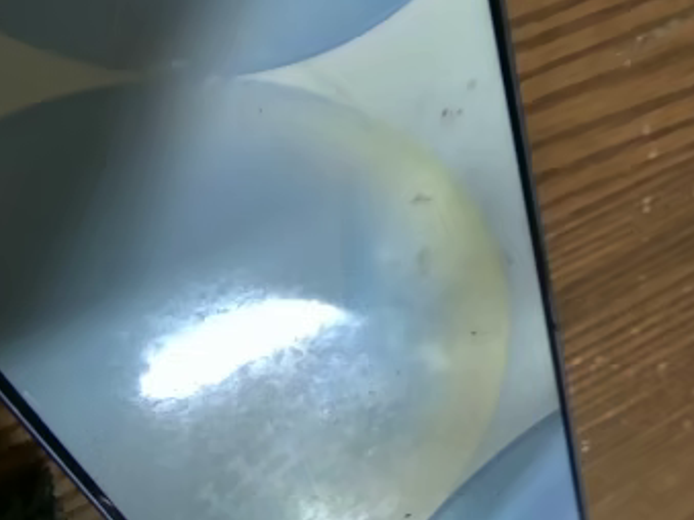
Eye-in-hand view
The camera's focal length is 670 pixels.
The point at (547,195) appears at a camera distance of 11.0cm.
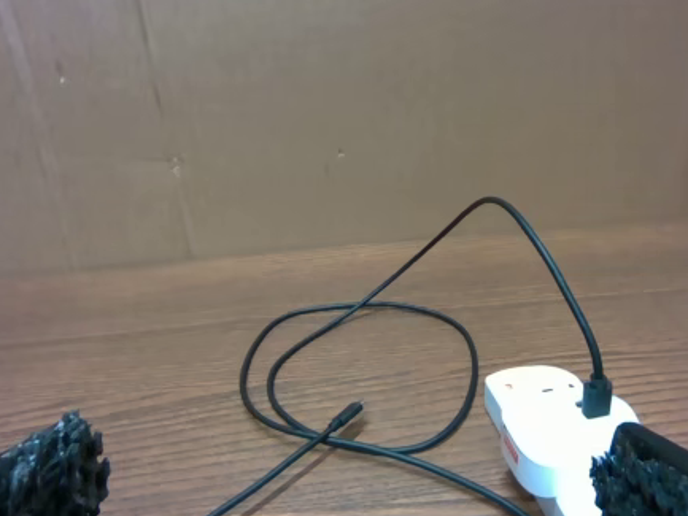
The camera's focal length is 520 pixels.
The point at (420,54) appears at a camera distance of 55.5cm.
